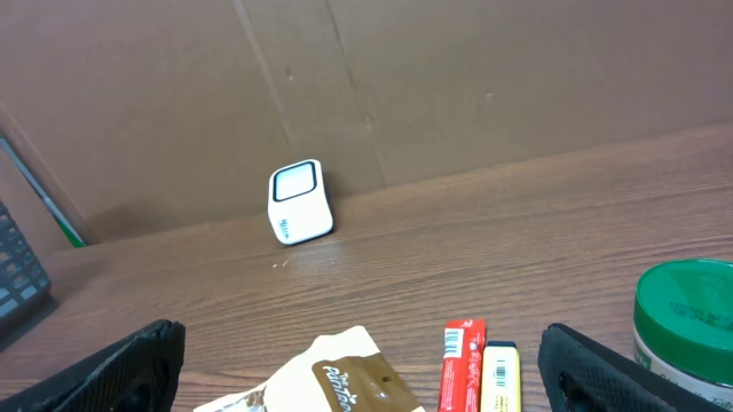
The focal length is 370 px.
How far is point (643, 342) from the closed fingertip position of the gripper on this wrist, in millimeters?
184

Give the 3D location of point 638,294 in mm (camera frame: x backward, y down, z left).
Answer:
(-200, 49, -149)

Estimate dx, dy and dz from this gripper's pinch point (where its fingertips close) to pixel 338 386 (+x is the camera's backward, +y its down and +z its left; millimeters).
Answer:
(-186, 103, 19)

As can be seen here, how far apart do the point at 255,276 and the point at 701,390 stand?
1.509ft

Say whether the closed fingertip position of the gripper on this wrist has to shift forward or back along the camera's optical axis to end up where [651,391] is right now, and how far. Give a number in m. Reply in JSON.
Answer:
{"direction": "back", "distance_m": 0.035}

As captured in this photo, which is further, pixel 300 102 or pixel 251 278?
pixel 300 102

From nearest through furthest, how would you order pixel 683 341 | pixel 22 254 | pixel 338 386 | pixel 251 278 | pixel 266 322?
pixel 683 341
pixel 338 386
pixel 266 322
pixel 251 278
pixel 22 254

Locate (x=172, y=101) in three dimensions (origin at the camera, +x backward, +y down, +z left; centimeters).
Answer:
(-67.7, -18.9, 35.0)

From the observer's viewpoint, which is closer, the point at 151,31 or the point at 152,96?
the point at 151,31

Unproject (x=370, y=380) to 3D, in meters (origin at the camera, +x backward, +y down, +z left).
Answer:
(-0.289, 0.138, -0.005)

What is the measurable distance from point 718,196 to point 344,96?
0.477 m

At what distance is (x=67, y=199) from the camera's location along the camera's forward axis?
2.890ft

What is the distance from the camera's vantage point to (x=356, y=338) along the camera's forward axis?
13.68 inches

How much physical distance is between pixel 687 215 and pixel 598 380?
0.393 metres

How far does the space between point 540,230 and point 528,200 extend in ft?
0.228

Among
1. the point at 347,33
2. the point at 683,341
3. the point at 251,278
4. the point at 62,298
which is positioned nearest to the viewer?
the point at 683,341

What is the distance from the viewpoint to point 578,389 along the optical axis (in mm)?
79

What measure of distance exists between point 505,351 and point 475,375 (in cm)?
2.9

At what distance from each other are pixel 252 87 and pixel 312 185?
212 mm

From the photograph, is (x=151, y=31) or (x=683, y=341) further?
(x=151, y=31)

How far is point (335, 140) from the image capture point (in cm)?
63.4

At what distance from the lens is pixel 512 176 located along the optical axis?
53.8 cm

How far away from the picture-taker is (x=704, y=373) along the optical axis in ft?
0.552

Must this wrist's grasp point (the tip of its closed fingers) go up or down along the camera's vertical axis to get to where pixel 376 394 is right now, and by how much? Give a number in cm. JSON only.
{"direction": "down", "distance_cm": 10.8}

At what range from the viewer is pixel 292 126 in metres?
0.642

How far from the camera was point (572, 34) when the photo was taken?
1.578 feet

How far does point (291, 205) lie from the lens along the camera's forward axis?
1.776 feet
